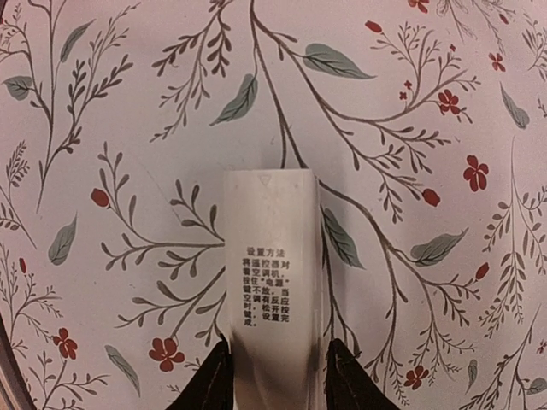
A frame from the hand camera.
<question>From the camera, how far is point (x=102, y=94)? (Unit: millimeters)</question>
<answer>I'd estimate 114 mm.</answer>
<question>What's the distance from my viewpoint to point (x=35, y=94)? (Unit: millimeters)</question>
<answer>Looks like 114 mm.</answer>
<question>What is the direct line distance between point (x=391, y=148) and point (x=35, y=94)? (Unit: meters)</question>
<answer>Close to 0.18 m.</answer>
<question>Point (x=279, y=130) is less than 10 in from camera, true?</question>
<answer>yes</answer>
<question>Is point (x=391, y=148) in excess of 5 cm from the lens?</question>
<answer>yes</answer>
